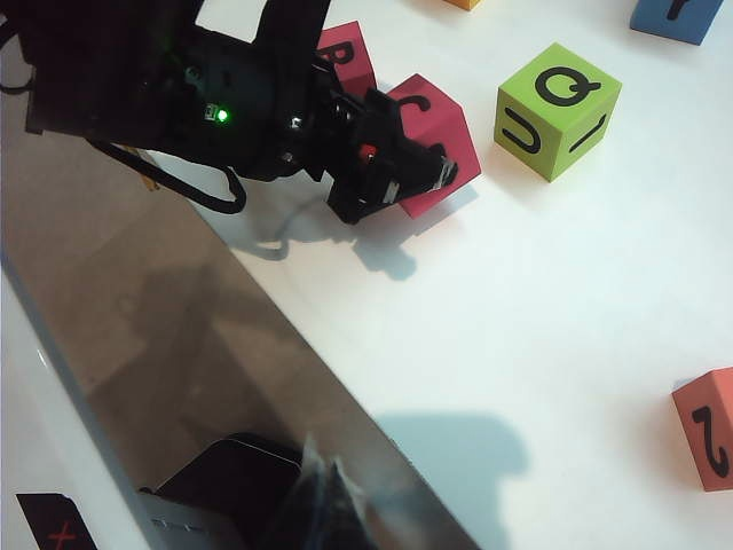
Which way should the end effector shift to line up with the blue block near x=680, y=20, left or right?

Right, as far as I can tell.

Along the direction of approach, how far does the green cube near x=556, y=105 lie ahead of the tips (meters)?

Approximately 0.254 meters.

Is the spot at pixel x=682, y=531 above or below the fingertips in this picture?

In the picture, the spot at pixel x=682, y=531 is below the fingertips.

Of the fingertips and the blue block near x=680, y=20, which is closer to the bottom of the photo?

The fingertips are closer to the bottom edge than the blue block near x=680, y=20.

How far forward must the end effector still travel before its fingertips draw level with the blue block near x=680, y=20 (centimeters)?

34.3 centimeters.

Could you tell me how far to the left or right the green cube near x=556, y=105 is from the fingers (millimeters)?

111 millimeters to the right or so.

